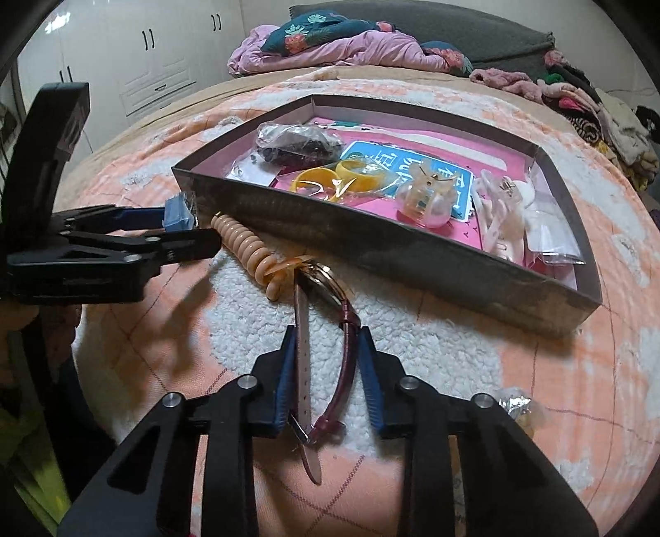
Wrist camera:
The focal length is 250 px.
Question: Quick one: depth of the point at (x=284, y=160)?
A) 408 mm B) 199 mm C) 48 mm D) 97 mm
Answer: B

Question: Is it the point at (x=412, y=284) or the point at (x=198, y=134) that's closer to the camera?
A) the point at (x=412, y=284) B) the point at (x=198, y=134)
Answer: A

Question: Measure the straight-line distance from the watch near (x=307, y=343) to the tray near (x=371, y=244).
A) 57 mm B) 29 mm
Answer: A

